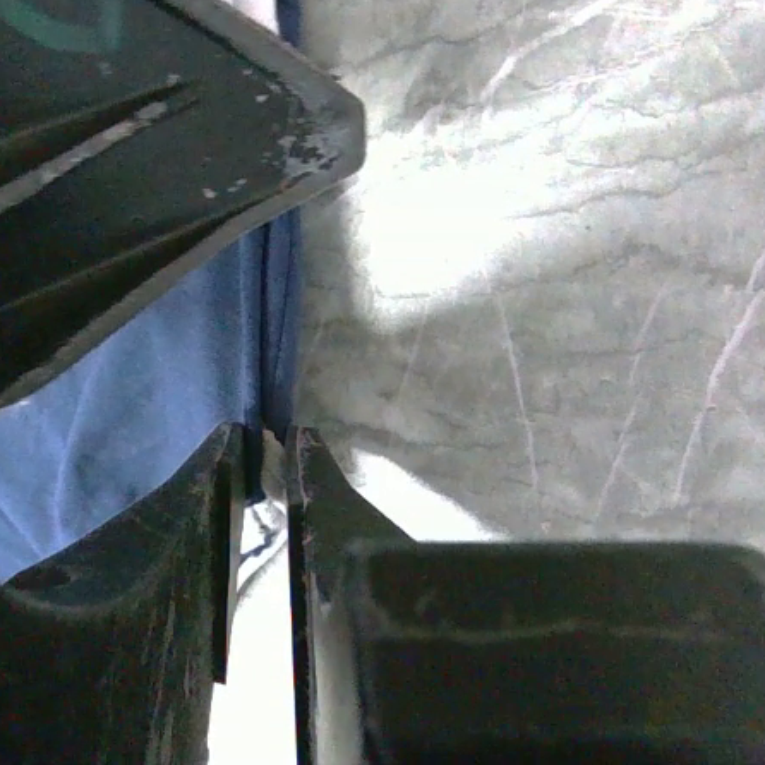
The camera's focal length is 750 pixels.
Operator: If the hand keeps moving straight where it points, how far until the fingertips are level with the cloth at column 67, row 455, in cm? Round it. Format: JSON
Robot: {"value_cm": 3}
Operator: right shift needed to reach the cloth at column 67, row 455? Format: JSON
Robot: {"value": false}
